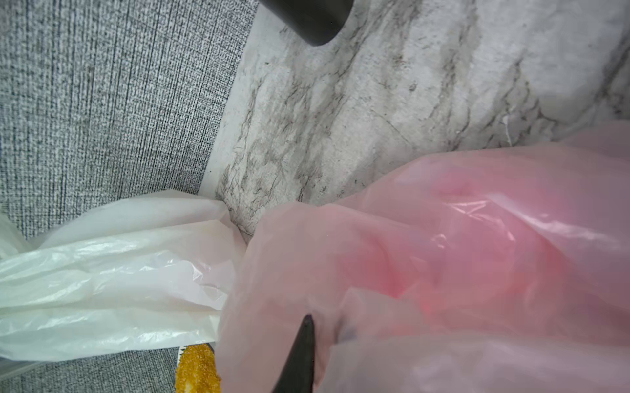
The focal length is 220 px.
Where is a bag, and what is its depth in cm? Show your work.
Location: (123, 281)
Edge pixels: (110, 203), (128, 349)
Size in the image = sqrt((128 - 110)^2 + (349 - 203)^2) = 147 px
True size: about 17.0 cm
Depth = focal length * true size / size in the image = 220 * 17.0 / 147 = 25.4 cm
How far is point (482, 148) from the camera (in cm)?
17.2
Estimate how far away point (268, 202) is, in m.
0.312
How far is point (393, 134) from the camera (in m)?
0.210
